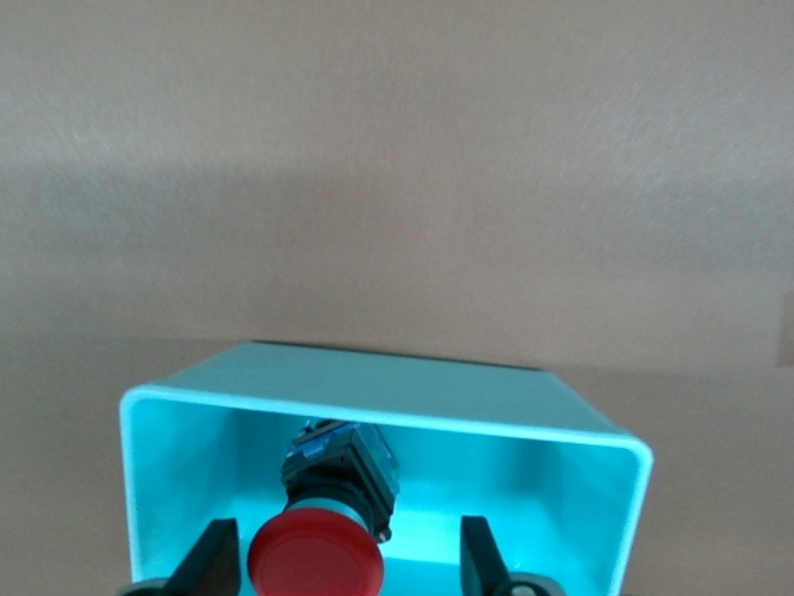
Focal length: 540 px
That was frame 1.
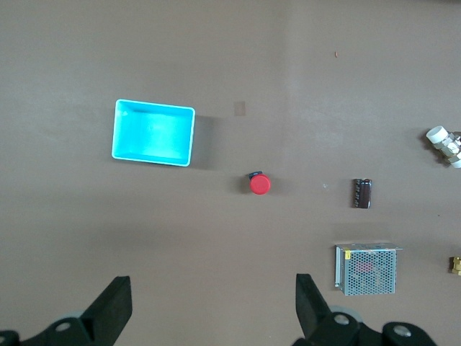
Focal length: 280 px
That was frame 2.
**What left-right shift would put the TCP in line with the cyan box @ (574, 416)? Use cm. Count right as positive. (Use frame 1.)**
6.5

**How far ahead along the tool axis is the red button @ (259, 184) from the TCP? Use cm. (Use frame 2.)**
35.9

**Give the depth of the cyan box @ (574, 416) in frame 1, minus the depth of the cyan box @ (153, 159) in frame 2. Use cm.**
-39.1

